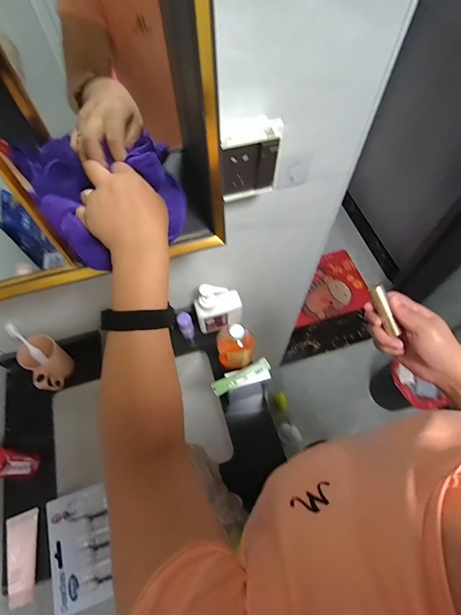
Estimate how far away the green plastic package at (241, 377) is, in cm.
62.2
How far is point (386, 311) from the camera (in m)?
0.44
